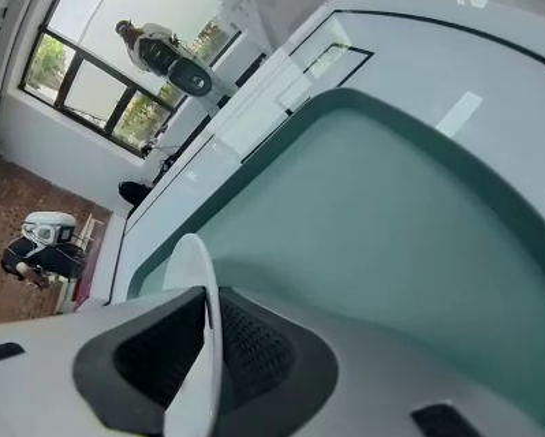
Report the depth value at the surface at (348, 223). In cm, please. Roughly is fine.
13 cm.
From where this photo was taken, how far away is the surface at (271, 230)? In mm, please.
160 mm.
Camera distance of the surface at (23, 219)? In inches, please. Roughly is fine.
60 in.
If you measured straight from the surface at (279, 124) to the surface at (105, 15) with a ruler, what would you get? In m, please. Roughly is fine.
3.09 m.
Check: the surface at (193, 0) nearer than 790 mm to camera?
No.
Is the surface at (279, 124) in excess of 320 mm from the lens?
No.
